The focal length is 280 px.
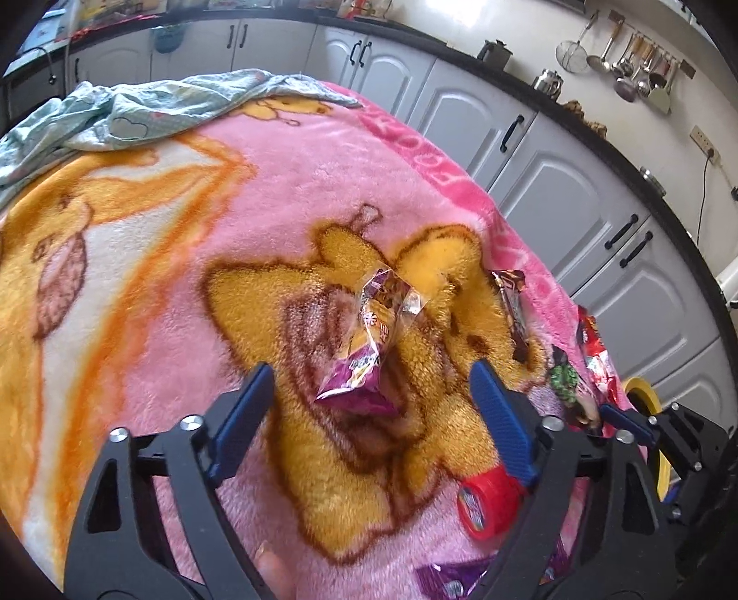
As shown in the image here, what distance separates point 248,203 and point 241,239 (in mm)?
36

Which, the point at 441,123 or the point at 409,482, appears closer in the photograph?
the point at 409,482

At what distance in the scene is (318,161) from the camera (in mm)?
239

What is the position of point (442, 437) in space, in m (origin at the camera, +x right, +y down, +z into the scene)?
(0.037, 0.073, 0.127)

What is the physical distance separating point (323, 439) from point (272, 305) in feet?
0.235

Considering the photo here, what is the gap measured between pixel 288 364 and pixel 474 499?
0.353ft

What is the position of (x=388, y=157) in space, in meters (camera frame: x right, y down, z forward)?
(0.021, -0.149, 0.286)

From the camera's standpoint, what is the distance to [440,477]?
0.374 ft

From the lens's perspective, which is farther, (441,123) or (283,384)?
(441,123)

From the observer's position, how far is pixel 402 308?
0.161 m

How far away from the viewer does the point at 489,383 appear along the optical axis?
0.094 m

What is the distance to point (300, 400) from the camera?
0.119m

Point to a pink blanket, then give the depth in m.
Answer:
(323, 185), 0.217 m

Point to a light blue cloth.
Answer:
[139,111]

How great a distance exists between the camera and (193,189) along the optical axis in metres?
0.172

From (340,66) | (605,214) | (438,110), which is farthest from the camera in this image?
(340,66)

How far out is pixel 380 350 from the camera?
12.0 cm

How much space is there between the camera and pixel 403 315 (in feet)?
0.522
